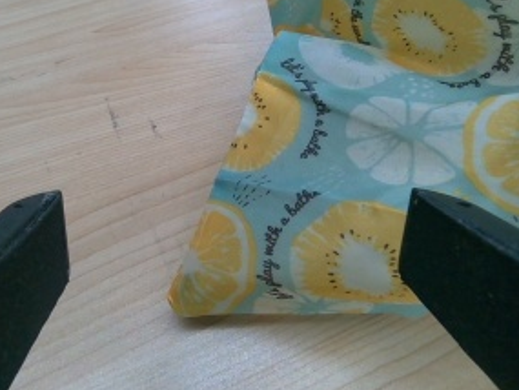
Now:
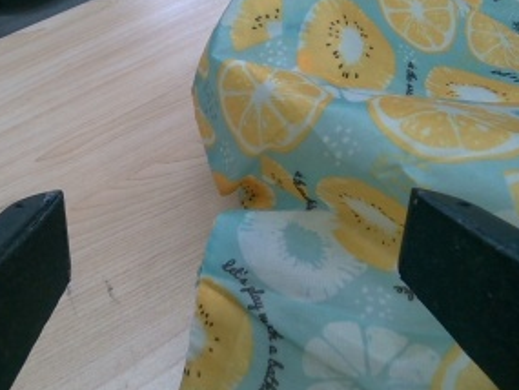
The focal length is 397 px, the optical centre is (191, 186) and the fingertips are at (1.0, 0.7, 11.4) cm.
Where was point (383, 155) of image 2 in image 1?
out of view
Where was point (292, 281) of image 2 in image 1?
[344, 72]
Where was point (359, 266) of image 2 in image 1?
[406, 71]
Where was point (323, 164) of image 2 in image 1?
out of view
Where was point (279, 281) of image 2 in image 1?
[332, 73]
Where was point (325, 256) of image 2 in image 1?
[376, 60]
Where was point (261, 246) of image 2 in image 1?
[319, 50]
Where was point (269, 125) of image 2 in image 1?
out of view
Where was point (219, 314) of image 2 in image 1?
[272, 99]
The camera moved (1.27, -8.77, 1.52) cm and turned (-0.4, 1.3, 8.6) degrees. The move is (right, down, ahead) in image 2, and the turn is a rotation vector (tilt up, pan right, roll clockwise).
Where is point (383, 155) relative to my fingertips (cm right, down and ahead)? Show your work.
Same point in image 1: out of view, so can't triangulate
Depth ≈ 13.5 cm
Right of the camera = (x − centre x) × depth ÷ focal length = (383 − 191) × 13.5 ÷ 397 = 6.5 cm
Down from the camera = (y − centre y) × depth ÷ focal length = (155 − 186) × 13.5 ÷ 397 = -1.1 cm
Offset = (right, down, depth) − fingertips = (6.5, -1.1, 13.5) − (1.0, 0.7, 11.4) = (5.5, -1.8, 2.1) cm
If I closed now, would that point be between the fingertips? no
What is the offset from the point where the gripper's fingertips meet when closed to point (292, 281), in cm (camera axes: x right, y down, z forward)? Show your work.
Same point in image 1: (344, 72)
Lens distortion: small
Corrected for the turn = (344, 72) rotated by (0.4, -1.3, -8.6) degrees = (315, 49)
Disparity in y = 49 − 281 = -232 px
Pixels from centre = 49 − 186 = -137 px
Depth = (focal length × move down − pixels from centre × move ahead) ÷ disparity = (397 × (-8.77) − (-137) × 1.52) ÷ (-232) = (-3481.69 − (-208.24)) ÷ (-232) = -3273.45 ÷ (-232) = 14.1 cm
Right of the camera = (x − centre x) × depth ÷ focal length = (292 − 191) × 14.1 ÷ 397 = 3.6 cm
Down from the camera = (y − centre y) × depth ÷ focal length = (281 − 186) × 14.1 ÷ 397 = 3.4 cm
Offset = (right, down, depth) − fingertips = (3.6, 3.4, 14.1) − (1.0, 0.7, 11.4) = (2.6, 2.7, 2.7) cm
If I closed now, would that point be between the fingertips? no
